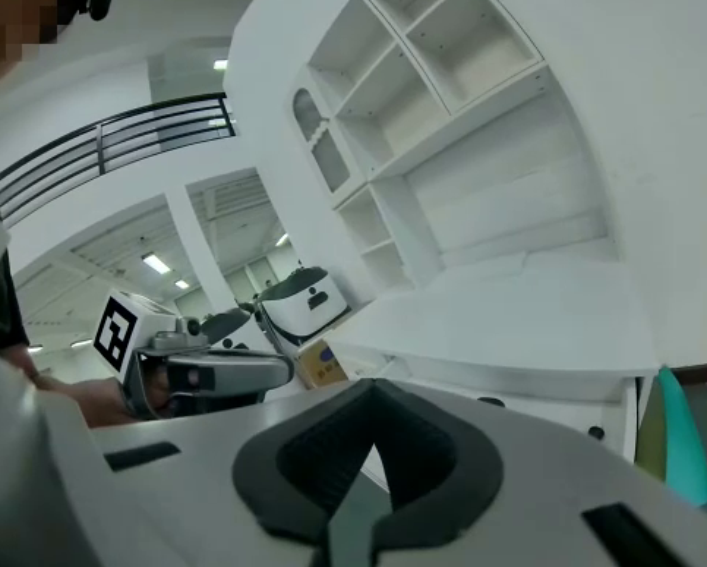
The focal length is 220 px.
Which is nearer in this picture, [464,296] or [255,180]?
[464,296]

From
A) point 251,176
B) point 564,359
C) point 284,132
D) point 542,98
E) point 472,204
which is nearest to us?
point 564,359

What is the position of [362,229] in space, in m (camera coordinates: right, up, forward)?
(0.044, 0.282, 1.121)

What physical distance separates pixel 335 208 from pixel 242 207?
2.782 m

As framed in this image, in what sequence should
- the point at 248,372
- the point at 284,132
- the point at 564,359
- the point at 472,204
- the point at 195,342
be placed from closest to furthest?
the point at 248,372 → the point at 195,342 → the point at 564,359 → the point at 472,204 → the point at 284,132

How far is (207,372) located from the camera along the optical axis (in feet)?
0.505

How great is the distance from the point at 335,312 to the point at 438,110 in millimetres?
1406

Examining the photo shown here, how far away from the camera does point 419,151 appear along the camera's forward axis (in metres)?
0.676

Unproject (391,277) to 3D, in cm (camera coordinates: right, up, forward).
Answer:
(20.8, 3.1, 119.2)

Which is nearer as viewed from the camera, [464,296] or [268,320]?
[464,296]

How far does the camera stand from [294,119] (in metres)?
0.948

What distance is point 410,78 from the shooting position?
64.6cm

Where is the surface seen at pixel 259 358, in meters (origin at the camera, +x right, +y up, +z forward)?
(-0.084, -0.067, 0.189)

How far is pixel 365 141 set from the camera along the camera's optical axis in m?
0.845

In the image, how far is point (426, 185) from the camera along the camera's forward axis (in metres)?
0.891

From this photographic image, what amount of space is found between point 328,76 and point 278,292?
130.5cm

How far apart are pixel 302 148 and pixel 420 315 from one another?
99.7 centimetres

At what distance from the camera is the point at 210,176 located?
1.929 m

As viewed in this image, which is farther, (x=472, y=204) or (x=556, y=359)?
(x=472, y=204)

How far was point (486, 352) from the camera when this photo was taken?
0.401 meters

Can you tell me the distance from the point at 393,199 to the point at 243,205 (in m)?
3.060

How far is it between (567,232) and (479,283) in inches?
14.50

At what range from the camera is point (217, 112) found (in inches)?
84.94
